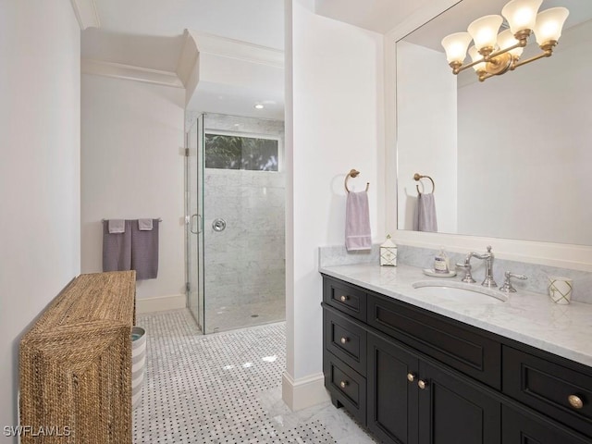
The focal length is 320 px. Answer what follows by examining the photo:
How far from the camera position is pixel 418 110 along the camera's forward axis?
2.08 m

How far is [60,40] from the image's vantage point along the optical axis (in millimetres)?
1745

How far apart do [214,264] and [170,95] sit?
2015 mm

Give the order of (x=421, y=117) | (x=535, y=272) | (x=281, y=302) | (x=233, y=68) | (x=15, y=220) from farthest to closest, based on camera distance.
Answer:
(x=281, y=302) → (x=233, y=68) → (x=421, y=117) → (x=535, y=272) → (x=15, y=220)

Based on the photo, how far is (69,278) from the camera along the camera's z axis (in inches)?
75.5

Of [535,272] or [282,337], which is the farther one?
[282,337]

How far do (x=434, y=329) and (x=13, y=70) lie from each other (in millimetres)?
1756

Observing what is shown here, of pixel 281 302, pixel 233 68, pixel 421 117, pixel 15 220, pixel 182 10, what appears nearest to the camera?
pixel 15 220

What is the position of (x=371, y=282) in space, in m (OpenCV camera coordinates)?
(0.38, 0.31, 1.61)

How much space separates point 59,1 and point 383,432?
109 inches

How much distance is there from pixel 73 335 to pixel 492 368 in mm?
1395

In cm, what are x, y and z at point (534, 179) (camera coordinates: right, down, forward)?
(111, -20, 148)

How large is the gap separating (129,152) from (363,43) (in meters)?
2.70

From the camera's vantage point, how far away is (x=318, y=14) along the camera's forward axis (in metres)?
2.00

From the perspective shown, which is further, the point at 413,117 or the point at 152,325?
the point at 152,325

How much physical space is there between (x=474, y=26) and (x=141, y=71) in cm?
328

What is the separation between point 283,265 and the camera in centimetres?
371

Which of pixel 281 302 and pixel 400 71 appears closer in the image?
pixel 400 71

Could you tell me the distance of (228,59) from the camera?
116 inches

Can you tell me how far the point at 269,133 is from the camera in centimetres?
389

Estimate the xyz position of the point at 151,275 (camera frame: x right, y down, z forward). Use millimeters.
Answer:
(-1638, 602, 3611)

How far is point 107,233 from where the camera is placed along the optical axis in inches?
135

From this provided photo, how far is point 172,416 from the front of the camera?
73.0 inches
